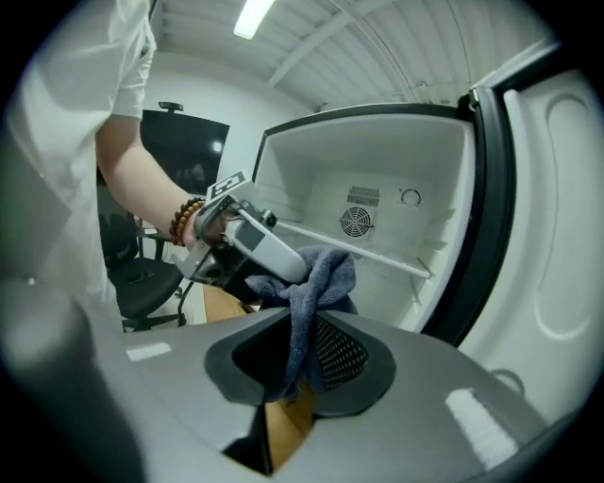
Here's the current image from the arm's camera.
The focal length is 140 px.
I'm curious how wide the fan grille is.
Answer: about 8.1 cm
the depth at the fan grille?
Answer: about 37.1 cm
